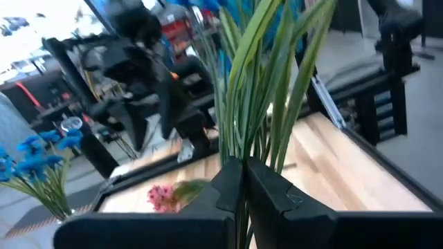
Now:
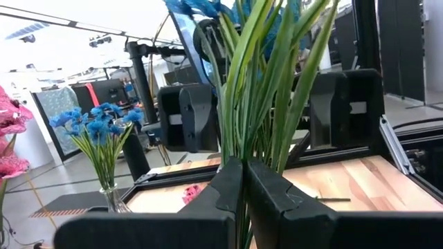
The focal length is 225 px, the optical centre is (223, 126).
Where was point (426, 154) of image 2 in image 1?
[355, 103]
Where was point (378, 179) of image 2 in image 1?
[318, 138]
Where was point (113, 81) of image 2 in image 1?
[49, 75]
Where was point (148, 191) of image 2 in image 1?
[115, 194]
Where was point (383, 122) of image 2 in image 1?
[317, 82]
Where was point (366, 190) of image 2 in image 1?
[309, 151]
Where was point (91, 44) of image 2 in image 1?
[4, 34]
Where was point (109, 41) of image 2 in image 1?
[26, 25]
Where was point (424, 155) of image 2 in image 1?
[354, 103]
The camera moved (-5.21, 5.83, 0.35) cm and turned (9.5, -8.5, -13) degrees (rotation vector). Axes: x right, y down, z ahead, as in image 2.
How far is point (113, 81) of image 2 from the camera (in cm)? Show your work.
Same point in image 1: (49, 75)
Lens distortion: small
Without the rotation = (49, 75) rotated by (-9.5, 8.5, 13) degrees = (111, 86)
Shift in y = 86 − 81 = 5 px, too small to triangulate
Estimated depth ≈ 397.2 cm
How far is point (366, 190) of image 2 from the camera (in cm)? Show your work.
Same point in image 1: (309, 151)
Lens distortion: small
Without the rotation = (309, 151) rotated by (-9.5, 8.5, 13) degrees = (341, 218)
Shift in y = 218 − 190 = 28 px
Pixels from centre = 218 − 126 = 92 px
Depth = (focal length × move down − pixels from centre × move ahead) / shift = (225 × 5.83 − 92 × 0.35) / 28 = (1311.75 − 32.2) / 28 = 1279.55 / 28 = 45.7 cm
